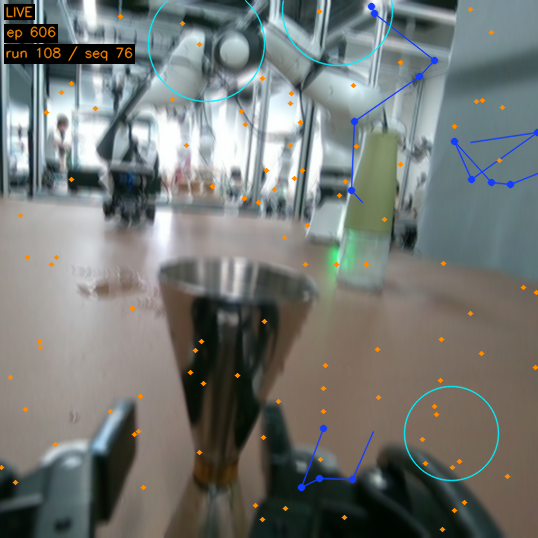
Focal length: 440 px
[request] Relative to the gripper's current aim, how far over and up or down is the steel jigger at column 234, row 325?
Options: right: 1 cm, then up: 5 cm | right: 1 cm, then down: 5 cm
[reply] right: 1 cm, then up: 5 cm
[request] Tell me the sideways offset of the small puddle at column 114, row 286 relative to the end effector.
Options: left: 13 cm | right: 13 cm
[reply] left: 13 cm
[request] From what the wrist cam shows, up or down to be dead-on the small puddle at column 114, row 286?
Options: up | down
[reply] up
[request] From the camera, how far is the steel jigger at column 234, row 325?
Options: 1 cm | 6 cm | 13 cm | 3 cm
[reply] 13 cm
